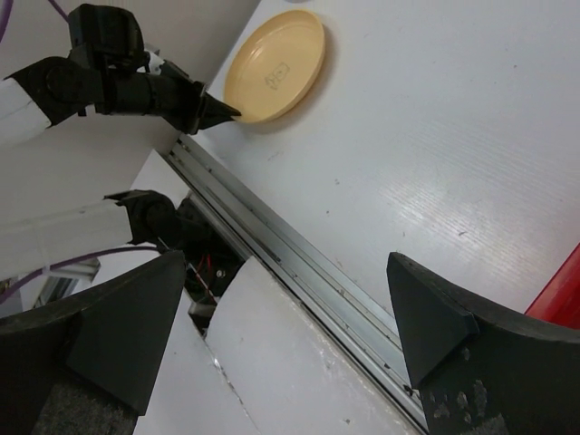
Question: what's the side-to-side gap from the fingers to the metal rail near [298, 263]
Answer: 5 millimeters right.

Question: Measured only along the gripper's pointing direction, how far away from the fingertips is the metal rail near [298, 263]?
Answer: 165 millimeters.

